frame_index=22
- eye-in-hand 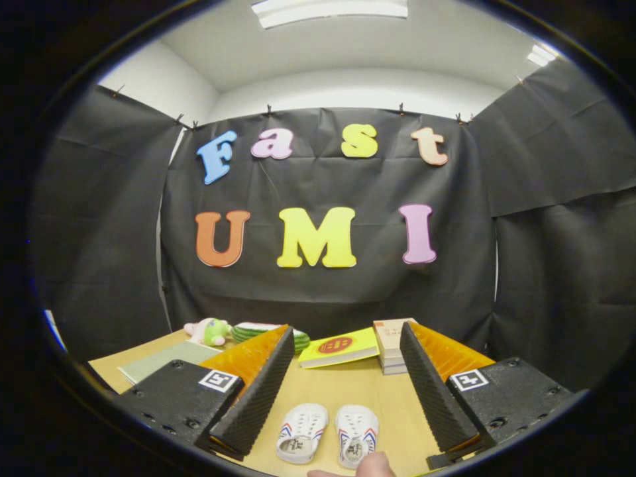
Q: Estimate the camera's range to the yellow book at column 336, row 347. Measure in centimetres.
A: 63.9 cm
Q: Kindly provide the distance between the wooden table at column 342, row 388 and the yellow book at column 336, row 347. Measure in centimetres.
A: 18.6 cm
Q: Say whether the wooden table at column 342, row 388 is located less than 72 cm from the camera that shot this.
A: yes
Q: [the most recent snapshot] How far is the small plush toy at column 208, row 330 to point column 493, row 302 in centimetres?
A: 136.9 cm
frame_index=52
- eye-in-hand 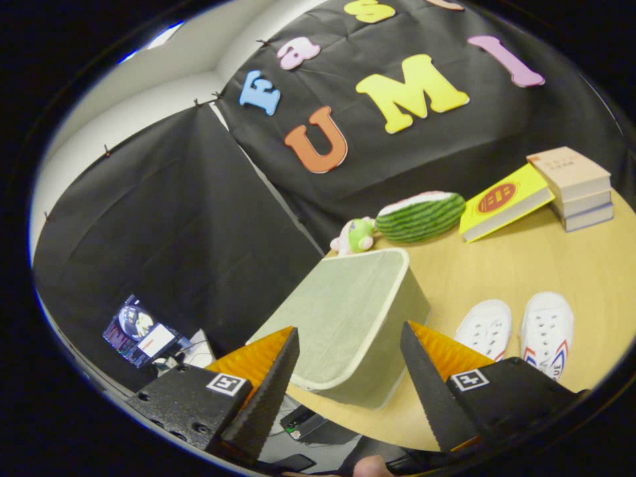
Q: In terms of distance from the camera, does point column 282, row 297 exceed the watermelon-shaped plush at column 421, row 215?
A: yes
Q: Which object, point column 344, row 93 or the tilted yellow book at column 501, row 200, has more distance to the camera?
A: point column 344, row 93
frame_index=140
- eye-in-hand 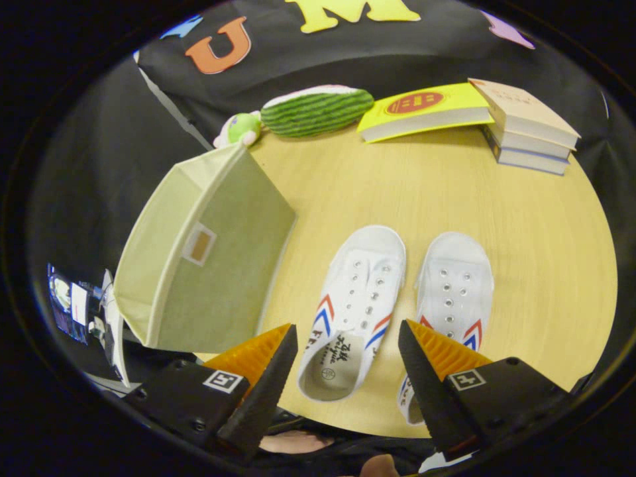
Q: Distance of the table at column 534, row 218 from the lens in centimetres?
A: 19.6 cm
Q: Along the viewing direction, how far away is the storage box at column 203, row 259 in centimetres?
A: 20.6 cm
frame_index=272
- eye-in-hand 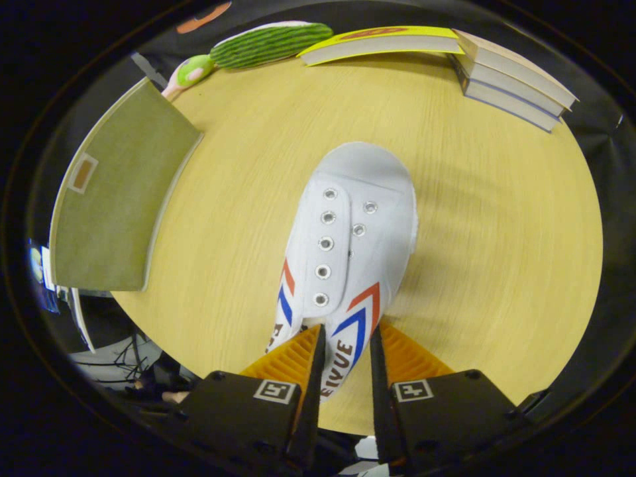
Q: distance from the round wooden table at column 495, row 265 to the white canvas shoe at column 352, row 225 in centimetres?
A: 13.7 cm
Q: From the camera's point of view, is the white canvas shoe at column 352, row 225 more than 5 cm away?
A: yes
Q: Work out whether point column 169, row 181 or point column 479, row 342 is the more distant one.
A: point column 169, row 181
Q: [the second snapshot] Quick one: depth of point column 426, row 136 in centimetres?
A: 67.0 cm
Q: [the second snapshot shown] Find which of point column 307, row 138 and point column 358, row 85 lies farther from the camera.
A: point column 307, row 138
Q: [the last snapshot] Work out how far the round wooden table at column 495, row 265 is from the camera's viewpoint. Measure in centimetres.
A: 13.9 cm
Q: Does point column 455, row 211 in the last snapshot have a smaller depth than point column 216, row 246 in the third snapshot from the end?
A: yes
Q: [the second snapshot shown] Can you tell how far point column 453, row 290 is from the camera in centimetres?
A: 37.5 cm
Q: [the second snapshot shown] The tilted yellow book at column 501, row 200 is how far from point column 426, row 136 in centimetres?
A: 44.1 cm
